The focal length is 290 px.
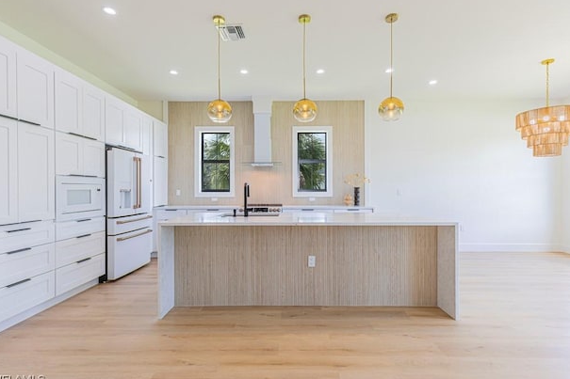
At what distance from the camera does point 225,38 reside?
10.3 ft

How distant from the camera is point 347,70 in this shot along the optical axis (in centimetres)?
412

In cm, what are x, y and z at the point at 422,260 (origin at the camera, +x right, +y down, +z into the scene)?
(139, 71, 293)

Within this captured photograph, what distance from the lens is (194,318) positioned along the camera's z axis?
2637 millimetres

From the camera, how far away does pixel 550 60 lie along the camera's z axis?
3.76 metres

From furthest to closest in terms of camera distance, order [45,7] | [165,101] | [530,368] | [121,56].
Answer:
[165,101] > [121,56] > [45,7] > [530,368]

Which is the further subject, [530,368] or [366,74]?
[366,74]

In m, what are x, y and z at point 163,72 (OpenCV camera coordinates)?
(-1.76, -1.69, 4.16)

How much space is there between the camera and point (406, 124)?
5614mm

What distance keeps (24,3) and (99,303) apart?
2.95 m

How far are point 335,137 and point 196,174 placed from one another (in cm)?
280

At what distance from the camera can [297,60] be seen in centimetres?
377

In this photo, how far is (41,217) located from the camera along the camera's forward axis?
271cm

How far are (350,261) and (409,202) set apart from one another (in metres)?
3.23

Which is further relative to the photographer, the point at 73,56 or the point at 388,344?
the point at 73,56

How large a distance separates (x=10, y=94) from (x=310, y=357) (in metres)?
3.20

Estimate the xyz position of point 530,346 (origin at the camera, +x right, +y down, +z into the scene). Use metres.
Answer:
(1.80, 1.15, 2.13)

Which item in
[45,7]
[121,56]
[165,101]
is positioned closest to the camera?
[45,7]

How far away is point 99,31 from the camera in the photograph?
3.05 metres

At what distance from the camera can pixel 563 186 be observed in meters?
5.45

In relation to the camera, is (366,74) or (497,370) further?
(366,74)

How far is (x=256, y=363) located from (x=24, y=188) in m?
2.50

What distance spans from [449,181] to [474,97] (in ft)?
5.24
